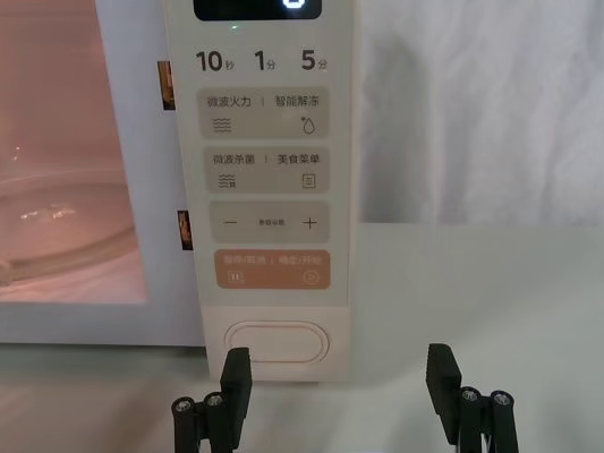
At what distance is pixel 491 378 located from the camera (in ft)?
0.910

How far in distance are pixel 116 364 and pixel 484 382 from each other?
9.21 inches

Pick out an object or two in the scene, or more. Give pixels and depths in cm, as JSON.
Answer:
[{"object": "orange key", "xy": [270, 270], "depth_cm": 23.0}]

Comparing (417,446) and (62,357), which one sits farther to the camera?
(62,357)

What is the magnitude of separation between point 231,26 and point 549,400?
0.878 ft

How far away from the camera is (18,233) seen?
36.0 centimetres

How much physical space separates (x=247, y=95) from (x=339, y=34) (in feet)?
0.154

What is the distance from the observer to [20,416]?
10.16 inches

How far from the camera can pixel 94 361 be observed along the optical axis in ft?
0.969

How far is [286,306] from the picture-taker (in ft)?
0.783

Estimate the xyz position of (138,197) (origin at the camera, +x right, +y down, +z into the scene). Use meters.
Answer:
(-0.079, -0.014, 0.219)

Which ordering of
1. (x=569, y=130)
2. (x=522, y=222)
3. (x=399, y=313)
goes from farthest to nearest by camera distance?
(x=522, y=222) > (x=569, y=130) > (x=399, y=313)

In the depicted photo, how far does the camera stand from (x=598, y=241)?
43.8 centimetres

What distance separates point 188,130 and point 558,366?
0.882 feet

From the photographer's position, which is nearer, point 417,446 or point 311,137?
point 311,137

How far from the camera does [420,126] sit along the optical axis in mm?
531

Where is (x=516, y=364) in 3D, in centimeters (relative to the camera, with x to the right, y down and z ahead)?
(14.0, 9.0, 28.8)

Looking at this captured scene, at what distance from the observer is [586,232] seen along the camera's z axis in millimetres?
457
